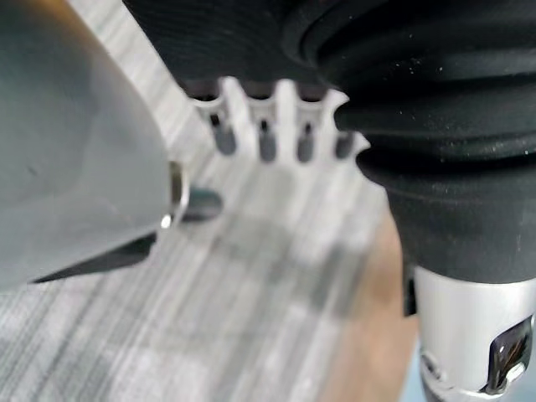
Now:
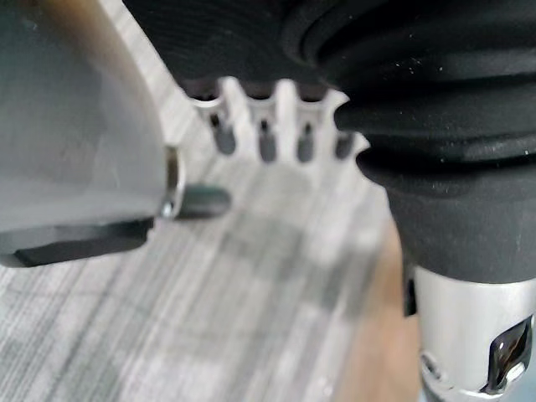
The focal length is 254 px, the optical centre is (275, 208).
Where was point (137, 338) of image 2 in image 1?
[126, 338]
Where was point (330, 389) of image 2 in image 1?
[315, 390]
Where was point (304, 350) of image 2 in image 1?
[291, 351]
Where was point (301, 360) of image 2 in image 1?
[288, 361]
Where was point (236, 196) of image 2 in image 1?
[228, 198]
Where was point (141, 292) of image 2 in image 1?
[130, 293]
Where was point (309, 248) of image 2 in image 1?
[299, 251]
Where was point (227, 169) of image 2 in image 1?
[219, 171]
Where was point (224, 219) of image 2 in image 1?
[215, 222]
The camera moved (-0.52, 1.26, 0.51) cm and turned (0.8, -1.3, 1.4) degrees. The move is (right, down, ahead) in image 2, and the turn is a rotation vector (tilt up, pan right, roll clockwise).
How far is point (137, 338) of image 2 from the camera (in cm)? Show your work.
In image 1: (126, 338)
Lens distortion: small
Corrected for the turn = (126, 338) rotated by (-0.8, 1.3, -1.4) degrees = (136, 344)
Parallax in y = 344 - 338 = 6 px, too small to triangulate
Depth by eye ≈ 40.1 cm
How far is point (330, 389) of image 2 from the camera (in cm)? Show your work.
In image 1: (315, 390)
Lens distortion: small
Corrected for the turn = (315, 390) rotated by (-0.8, 1.3, -1.4) degrees = (326, 395)
Parallax in y = 395 - 389 = 6 px, too small to triangulate
Depth by eye ≈ 45.3 cm
